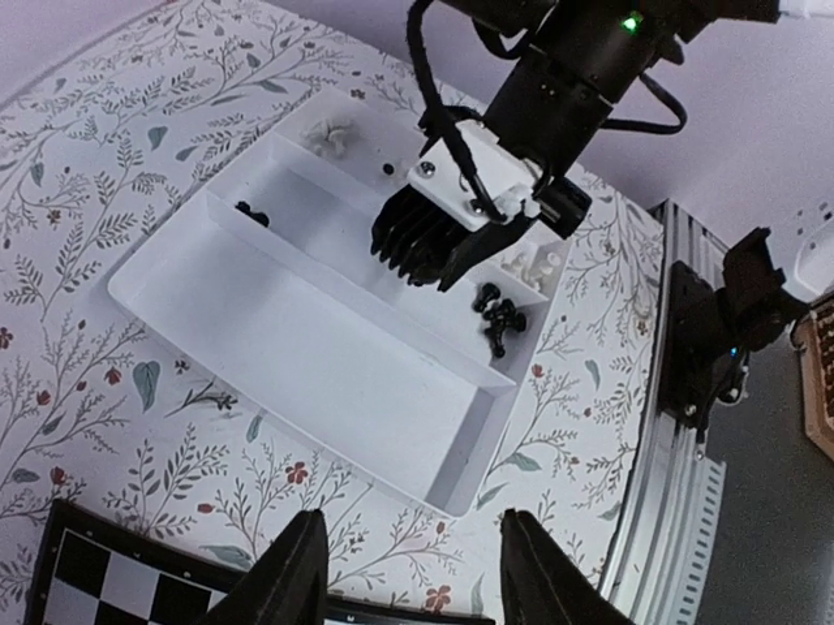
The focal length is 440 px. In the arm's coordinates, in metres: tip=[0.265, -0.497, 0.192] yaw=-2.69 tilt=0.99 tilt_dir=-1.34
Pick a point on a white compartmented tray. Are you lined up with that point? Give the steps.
White compartmented tray: at (372, 363)
Spot straight below the gripper: (321, 528)
Error right in the picture ≈ 0.028 m
Error up in the picture ≈ 0.112 m
Picture right, in the arm's axes = (cos(yaw), sin(yaw)) = (cos(-2.69), sin(-2.69)) = (-0.900, -0.436)
Picture up, in the arm's axes = (-sin(yaw), cos(yaw)) = (0.436, -0.900)
Move = error right × picture right + error up × picture up = 0.028 × (-0.900, -0.436) + 0.112 × (0.436, -0.900) = (0.024, -0.113) m
Goal = tip + move = (0.265, -0.497) + (0.024, -0.113) = (0.289, -0.610) m
Distance to move = √(0.024² + (-0.113)²) = 0.116 m
Lined up (within 0.02 m)? 0.116 ≥ 0.02, so no
